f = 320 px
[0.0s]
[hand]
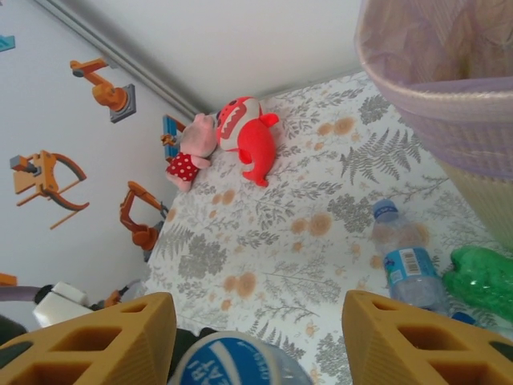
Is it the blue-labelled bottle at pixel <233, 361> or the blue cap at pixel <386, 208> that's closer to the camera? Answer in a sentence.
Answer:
Between the blue-labelled bottle at pixel <233, 361> and the blue cap at pixel <386, 208>, the one closer to the camera is the blue-labelled bottle.
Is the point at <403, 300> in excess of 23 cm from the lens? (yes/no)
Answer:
yes
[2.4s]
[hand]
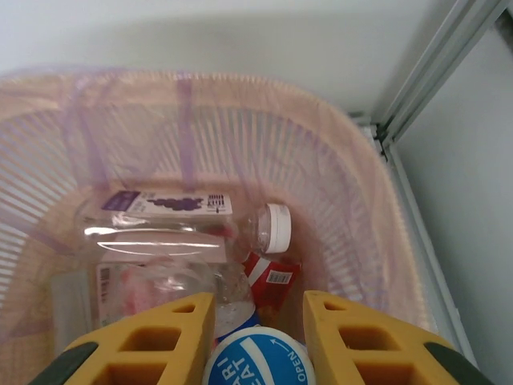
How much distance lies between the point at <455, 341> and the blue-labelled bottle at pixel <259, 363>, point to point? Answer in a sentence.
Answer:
The estimated distance from the blue-labelled bottle at pixel <259, 363> to the point at <455, 341> is 44.6 cm.
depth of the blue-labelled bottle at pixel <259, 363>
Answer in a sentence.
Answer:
The distance from the camera to the blue-labelled bottle at pixel <259, 363> is 6.9 cm.
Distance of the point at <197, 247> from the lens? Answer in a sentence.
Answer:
The point at <197, 247> has a depth from the camera of 23.6 cm.
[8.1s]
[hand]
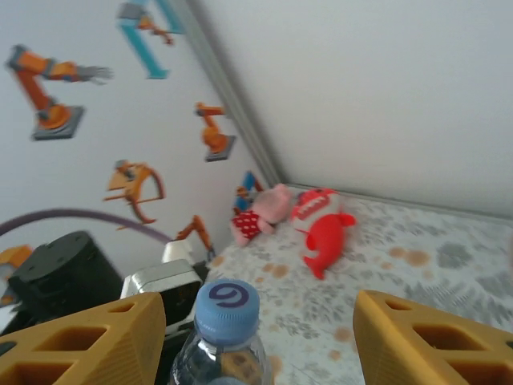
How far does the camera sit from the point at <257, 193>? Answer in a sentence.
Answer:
The point at <257, 193> lies at roughly 106.4 cm from the camera.
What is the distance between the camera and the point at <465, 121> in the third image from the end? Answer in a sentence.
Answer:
The point at <465, 121> in the third image from the end has a depth from the camera of 14.5 cm.
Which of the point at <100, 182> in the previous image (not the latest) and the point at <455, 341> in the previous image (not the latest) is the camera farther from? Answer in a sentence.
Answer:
Checking the point at <100, 182> in the previous image (not the latest) against the point at <455, 341> in the previous image (not the latest), the farther from the camera turns out to be the point at <455, 341> in the previous image (not the latest).
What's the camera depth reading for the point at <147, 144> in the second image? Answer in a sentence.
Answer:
From the look of it, the point at <147, 144> in the second image is 20.7 cm from the camera.
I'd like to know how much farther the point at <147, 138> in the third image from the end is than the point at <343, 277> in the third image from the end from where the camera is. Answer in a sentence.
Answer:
Along the optical axis, the point at <147, 138> in the third image from the end is offset behind the point at <343, 277> in the third image from the end by 45.2 cm.
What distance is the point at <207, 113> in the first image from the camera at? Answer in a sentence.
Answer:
The point at <207, 113> in the first image sits 103.8 cm from the camera.
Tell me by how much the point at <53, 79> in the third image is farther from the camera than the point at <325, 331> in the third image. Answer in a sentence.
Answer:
The difference in camera distance, the point at <53, 79> in the third image minus the point at <325, 331> in the third image, is 10.9 cm.
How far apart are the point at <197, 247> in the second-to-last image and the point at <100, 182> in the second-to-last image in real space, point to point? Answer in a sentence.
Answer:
A string stretched from the point at <197, 247> in the second-to-last image to the point at <100, 182> in the second-to-last image would measure 9.0 cm.
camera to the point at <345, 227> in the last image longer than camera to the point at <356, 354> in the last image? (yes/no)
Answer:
yes
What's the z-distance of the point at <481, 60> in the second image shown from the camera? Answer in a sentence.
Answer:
The camera's distance to the point at <481, 60> in the second image shown comes out to 41.5 cm.
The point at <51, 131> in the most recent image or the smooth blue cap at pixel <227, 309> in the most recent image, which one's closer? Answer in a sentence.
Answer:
Weighing the smooth blue cap at pixel <227, 309> in the most recent image against the point at <51, 131> in the most recent image for camera distance, the nearer is the smooth blue cap at pixel <227, 309> in the most recent image.
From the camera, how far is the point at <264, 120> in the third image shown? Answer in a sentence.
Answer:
The point at <264, 120> in the third image shown lies at roughly 98.9 cm from the camera.
